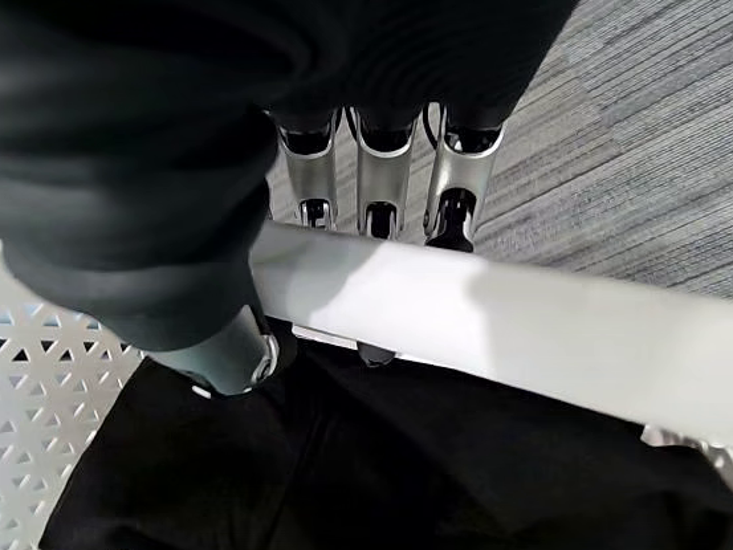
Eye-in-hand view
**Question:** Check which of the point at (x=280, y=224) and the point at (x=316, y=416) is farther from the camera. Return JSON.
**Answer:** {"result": "point at (x=316, y=416)"}

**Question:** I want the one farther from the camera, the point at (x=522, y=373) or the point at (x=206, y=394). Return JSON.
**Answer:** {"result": "point at (x=206, y=394)"}

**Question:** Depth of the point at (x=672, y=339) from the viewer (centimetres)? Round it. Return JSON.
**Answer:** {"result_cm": 8}

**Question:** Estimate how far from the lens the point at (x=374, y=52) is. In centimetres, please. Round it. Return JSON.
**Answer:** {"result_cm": 7}

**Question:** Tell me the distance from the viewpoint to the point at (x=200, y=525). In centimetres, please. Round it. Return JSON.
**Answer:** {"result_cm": 15}

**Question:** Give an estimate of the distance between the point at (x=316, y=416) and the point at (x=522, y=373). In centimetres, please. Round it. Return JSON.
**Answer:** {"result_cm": 10}

